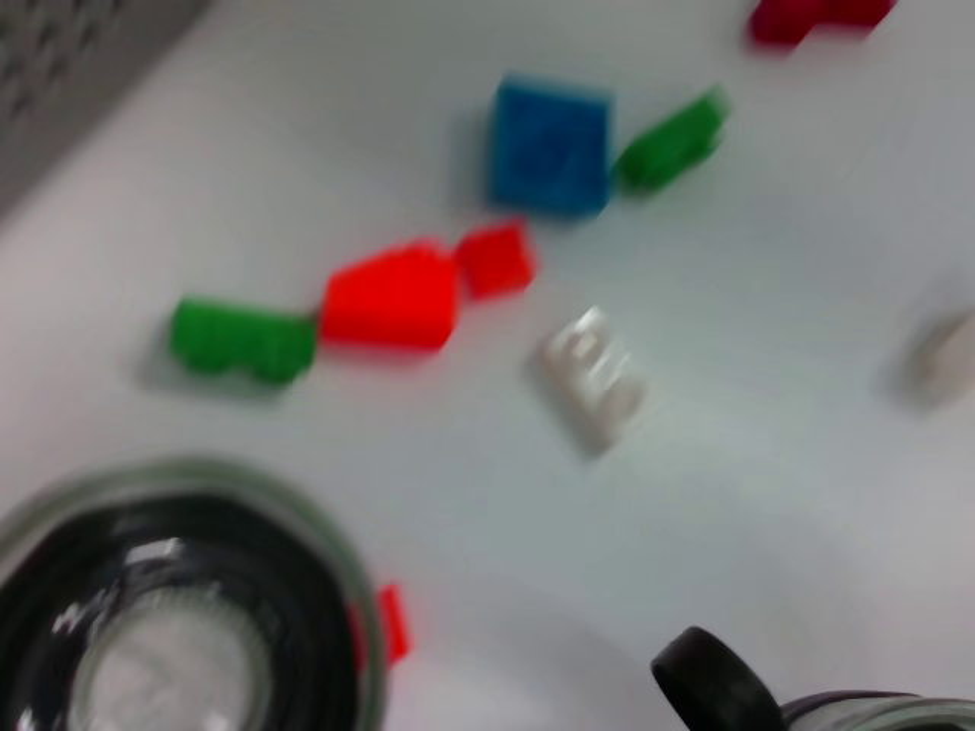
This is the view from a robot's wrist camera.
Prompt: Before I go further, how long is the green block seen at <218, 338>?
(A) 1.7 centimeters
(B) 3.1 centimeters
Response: B

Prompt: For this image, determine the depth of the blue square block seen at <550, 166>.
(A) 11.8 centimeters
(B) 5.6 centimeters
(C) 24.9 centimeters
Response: C

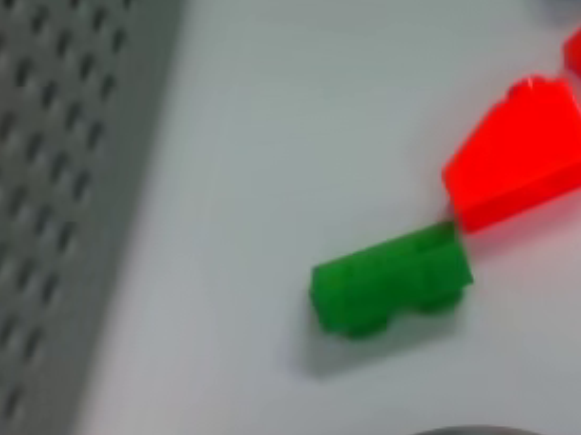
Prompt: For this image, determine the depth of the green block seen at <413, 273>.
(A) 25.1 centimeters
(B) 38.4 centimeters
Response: A

